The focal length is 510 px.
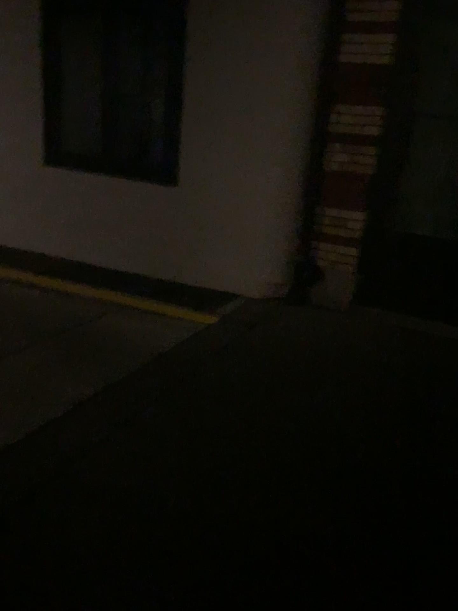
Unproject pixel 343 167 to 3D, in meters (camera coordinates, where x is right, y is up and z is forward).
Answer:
(0.90, 1.02, 3.97)

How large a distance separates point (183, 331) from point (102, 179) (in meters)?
2.00

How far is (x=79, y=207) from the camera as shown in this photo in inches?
194

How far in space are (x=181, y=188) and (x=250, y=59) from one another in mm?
1182

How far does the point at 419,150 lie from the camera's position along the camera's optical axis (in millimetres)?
3939

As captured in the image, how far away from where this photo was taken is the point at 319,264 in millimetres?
4238

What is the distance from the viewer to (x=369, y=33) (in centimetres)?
365

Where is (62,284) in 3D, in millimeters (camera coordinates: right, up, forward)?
(-1450, 129, 4461)

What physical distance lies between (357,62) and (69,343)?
2847 mm

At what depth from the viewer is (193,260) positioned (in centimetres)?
461

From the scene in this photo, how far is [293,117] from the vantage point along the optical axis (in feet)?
12.7

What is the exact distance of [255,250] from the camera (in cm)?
431

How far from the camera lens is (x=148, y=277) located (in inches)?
188

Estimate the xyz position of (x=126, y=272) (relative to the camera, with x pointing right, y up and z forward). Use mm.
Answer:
(-968, 254, 4863)

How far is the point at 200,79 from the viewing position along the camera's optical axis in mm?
4137

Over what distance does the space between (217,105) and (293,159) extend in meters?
0.78
